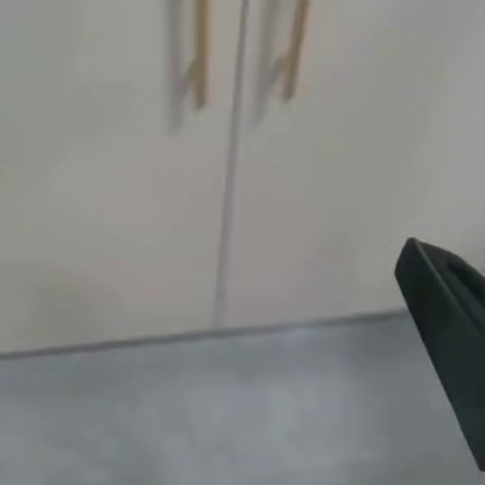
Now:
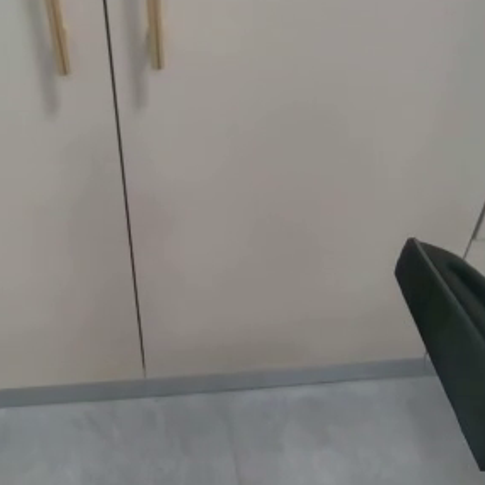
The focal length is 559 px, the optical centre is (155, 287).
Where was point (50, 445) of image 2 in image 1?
[126, 386]
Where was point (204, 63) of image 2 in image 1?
[325, 86]
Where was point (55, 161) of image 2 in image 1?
[172, 168]
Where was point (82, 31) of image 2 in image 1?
[219, 62]
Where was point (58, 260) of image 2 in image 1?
[158, 245]
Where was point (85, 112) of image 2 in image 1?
[208, 128]
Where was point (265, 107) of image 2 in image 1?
[370, 120]
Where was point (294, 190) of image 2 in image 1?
[379, 185]
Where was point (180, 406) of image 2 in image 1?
[237, 347]
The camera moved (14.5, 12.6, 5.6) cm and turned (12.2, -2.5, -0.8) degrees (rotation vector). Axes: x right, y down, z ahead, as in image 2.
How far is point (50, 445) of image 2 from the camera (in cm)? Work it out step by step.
Same point in image 1: (126, 386)
Lens distortion: small
With the camera's turn undone = (126, 386) rotated by (-12.2, 2.5, 0.8) degrees = (147, 515)
Disparity in x = 147 - 50 = 97 px
Pixels from centre = 147 - 155 = -8 px
Depth = (focal length * move right - pixels from centre * move ahead) / disparity = (559 * 14.5 - (-8) * 5.6) / 97 = (8105.5 - (-44.8)) / 97 = 8150.3 / 97 = 84.0 cm
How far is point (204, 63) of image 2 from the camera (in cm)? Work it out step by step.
Same point in image 1: (325, 86)
Lens distortion: small
With the camera's turn undone = (325, 86) rotated by (-12.2, 2.5, 0.8) degrees = (345, 213)
Disparity in y = 213 - 63 = 150 px
Pixels from centre = 213 - 287 = -74 px
Depth = (focal length * move down - pixels from centre * move ahead) / disparity = (559 * 12.6 - (-74) * 5.6) / 150 = (7043.4 - (-414.4)) / 150 = 7457.8 / 150 = 49.7 cm
